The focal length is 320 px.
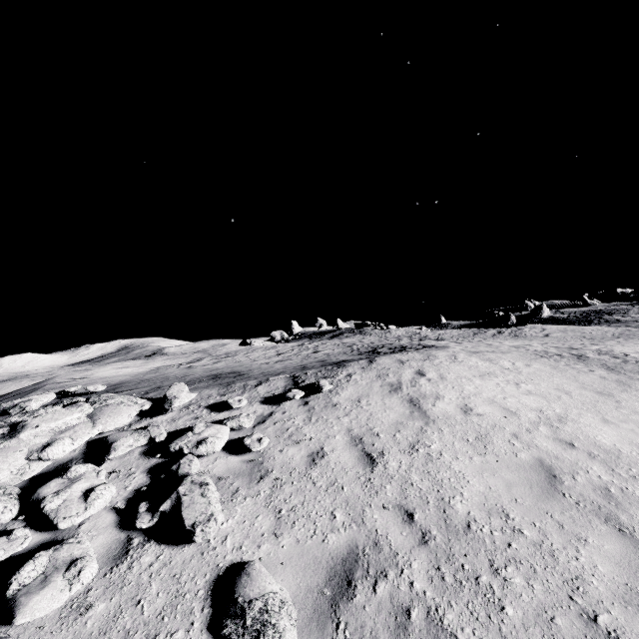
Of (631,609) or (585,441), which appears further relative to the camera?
(585,441)

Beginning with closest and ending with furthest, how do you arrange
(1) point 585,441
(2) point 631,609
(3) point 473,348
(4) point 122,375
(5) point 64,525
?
(2) point 631,609, (5) point 64,525, (1) point 585,441, (3) point 473,348, (4) point 122,375

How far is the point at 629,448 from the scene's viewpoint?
6367 mm

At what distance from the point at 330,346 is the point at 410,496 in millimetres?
22371

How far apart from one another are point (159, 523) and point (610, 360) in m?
18.5

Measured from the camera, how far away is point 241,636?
3328 millimetres

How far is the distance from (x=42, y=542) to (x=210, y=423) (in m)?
3.11

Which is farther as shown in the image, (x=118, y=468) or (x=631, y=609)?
(x=118, y=468)

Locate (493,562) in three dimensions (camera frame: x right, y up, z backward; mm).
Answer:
(2213, -3088, -4059)

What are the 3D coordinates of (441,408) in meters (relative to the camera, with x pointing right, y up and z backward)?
(3.10, -2.26, -8.09)

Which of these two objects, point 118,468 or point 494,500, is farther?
point 118,468

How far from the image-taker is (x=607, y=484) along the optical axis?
211 inches

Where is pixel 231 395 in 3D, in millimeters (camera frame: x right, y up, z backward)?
(-2558, -2211, -9250)

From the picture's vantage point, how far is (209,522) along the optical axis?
178 inches

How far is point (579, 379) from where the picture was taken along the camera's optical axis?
1096cm

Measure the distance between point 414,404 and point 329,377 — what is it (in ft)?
9.72

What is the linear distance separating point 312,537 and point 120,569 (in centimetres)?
255

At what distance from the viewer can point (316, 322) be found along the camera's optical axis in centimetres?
7150

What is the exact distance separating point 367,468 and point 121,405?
243 inches

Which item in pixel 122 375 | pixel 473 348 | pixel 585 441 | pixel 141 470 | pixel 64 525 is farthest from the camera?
pixel 122 375

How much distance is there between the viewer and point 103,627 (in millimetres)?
3551

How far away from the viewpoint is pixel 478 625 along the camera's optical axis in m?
3.41

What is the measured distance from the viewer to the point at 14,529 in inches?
184
